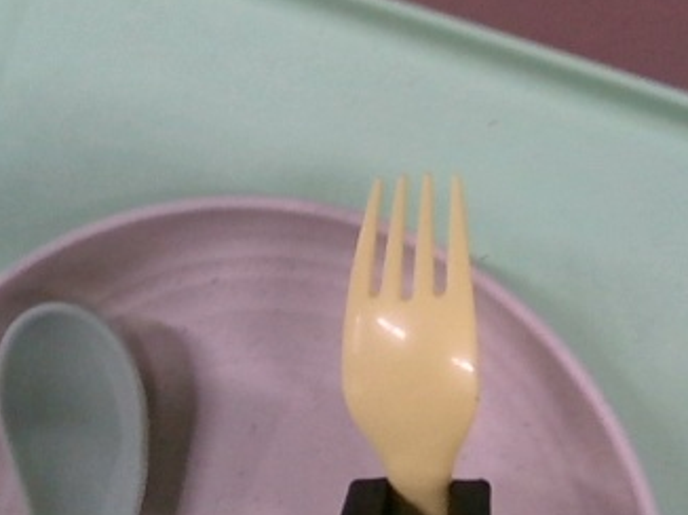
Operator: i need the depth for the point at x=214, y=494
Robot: 8.5 inches
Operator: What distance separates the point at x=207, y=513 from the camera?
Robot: 8.5 inches
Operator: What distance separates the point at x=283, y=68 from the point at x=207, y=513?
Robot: 4.6 inches
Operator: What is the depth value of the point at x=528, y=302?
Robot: 8.1 inches
